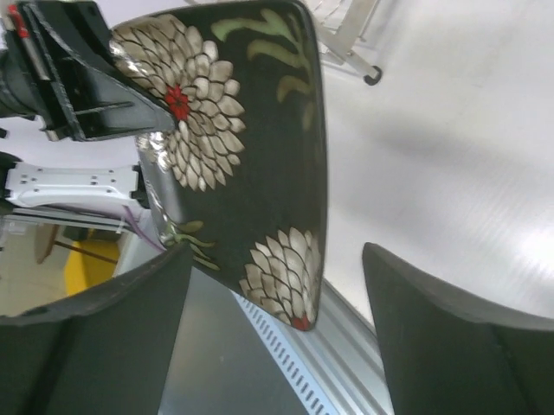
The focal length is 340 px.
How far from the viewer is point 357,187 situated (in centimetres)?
41.9

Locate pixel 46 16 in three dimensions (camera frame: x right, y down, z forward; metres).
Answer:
(-0.160, -0.135, 0.230)

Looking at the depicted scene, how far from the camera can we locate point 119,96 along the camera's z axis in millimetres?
255

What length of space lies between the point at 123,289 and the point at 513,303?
12.25 inches

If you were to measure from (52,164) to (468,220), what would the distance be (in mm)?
837

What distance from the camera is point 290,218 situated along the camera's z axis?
0.208 metres

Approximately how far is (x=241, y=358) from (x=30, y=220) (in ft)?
1.841

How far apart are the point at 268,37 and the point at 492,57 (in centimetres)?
26.8

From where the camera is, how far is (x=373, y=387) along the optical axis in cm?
36.0

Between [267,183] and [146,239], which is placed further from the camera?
[146,239]

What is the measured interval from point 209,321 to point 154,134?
0.429 meters

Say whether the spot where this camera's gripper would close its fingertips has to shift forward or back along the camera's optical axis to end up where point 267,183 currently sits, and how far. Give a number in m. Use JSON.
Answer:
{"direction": "forward", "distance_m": 0.067}

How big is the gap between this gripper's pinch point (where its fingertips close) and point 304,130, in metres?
0.069

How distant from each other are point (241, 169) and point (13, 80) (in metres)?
0.199

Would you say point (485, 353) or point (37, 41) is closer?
point (485, 353)

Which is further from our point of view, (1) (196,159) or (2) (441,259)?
(2) (441,259)

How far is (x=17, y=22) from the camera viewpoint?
0.757 feet

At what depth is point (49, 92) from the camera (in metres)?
0.255

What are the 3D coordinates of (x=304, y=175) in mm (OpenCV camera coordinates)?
(15, -21, 188)

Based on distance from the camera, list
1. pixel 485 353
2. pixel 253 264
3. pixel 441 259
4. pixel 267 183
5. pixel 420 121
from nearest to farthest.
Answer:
pixel 485 353, pixel 267 183, pixel 253 264, pixel 441 259, pixel 420 121

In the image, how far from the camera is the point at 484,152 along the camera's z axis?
0.316m

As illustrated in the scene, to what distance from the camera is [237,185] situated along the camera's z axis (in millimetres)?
238

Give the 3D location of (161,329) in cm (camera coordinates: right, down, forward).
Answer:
(-3.9, 4.0, 11.3)

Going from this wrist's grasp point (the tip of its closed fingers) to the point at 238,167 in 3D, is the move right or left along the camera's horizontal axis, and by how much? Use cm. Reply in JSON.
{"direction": "left", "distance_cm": 2.6}

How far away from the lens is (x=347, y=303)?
0.403m

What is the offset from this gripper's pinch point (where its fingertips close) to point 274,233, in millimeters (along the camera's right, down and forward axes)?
(-1, -3, 74)

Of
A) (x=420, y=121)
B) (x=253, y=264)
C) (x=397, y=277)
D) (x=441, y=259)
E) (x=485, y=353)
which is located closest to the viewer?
(x=485, y=353)
